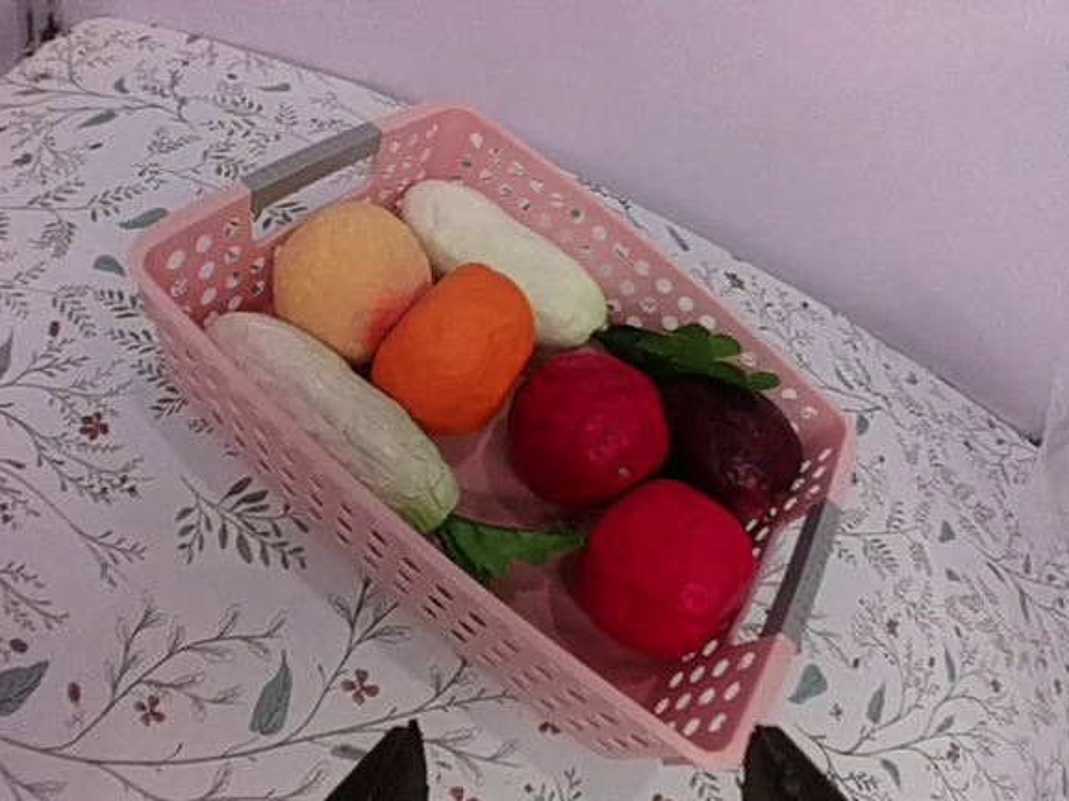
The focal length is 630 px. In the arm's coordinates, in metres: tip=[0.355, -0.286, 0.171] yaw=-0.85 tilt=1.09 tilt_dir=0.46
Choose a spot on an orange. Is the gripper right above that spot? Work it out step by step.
Orange: at (454, 353)
Spot straight below the gripper: (397, 776)
Error right in the picture ~ -0.011 m (measured parallel to the ground, though from here the point appears right of the landing spot)
Error up in the picture ~ 0.156 m
Picture right, in the arm's axes = (cos(yaw), sin(yaw)) = (cos(-0.85), sin(-0.85)) = (0.660, -0.751)
Picture up, in the arm's axes = (-sin(yaw), cos(yaw)) = (0.751, 0.660)
Move = error right * picture right + error up * picture up = -0.011 * (0.660, -0.751) + 0.156 * (0.751, 0.660) = (0.110, 0.111) m
Goal = tip + move = (0.355, -0.286) + (0.110, 0.111) = (0.465, -0.175) m
Distance to move = sqrt(0.110**2 + 0.111**2) = 0.156 m
Lined up (within 0.02 m)? 0.156 >= 0.02, so no
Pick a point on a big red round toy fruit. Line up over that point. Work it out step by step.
Big red round toy fruit: at (669, 557)
Spot straight below the gripper: (397, 776)
Error right in the picture ~ 0.082 m
Error up in the picture ~ 0.085 m
Picture right, in the arm's axes = (cos(yaw), sin(yaw)) = (cos(-0.85), sin(-0.85)) = (0.660, -0.751)
Picture up, in the arm's axes = (-sin(yaw), cos(yaw)) = (0.751, 0.660)
Move = error right * picture right + error up * picture up = 0.082 * (0.660, -0.751) + 0.085 * (0.751, 0.660) = (0.118, -0.005) m
Goal = tip + move = (0.355, -0.286) + (0.118, -0.005) = (0.473, -0.291) m
Distance to move = sqrt(0.118**2 + (-0.005)**2) = 0.118 m
Lined up before the move (within 0.02 m)? 0.118 >= 0.02, so no
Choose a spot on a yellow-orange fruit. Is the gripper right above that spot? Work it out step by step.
Yellow-orange fruit: at (352, 267)
Spot straight below the gripper: (397, 776)
Error right in the picture ~ -0.061 m
Error up in the picture ~ 0.184 m
Picture right, in the arm's axes = (cos(yaw), sin(yaw)) = (cos(-0.85), sin(-0.85)) = (0.660, -0.751)
Picture up, in the arm's axes = (-sin(yaw), cos(yaw)) = (0.751, 0.660)
Move = error right * picture right + error up * picture up = -0.061 * (0.660, -0.751) + 0.184 * (0.751, 0.660) = (0.098, 0.167) m
Goal = tip + move = (0.355, -0.286) + (0.098, 0.167) = (0.453, -0.119) m
Distance to move = sqrt(0.098**2 + 0.167**2) = 0.194 m
Lined up (within 0.02 m)? 0.194 >= 0.02, so no
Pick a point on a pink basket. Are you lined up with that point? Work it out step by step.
Pink basket: at (201, 267)
Spot straight below the gripper: (397, 776)
Error right in the picture ~ -0.125 m
Error up in the picture ~ 0.174 m
Picture right, in the arm's axes = (cos(yaw), sin(yaw)) = (cos(-0.85), sin(-0.85)) = (0.660, -0.751)
Picture up, in the arm's axes = (-sin(yaw), cos(yaw)) = (0.751, 0.660)
Move = error right * picture right + error up * picture up = -0.125 * (0.660, -0.751) + 0.174 * (0.751, 0.660) = (0.048, 0.209) m
Goal = tip + move = (0.355, -0.286) + (0.048, 0.209) = (0.403, -0.077) m
Distance to move = sqrt(0.048**2 + 0.209**2) = 0.214 m
Lined up (within 0.02 m)? 0.214 >= 0.02, so no
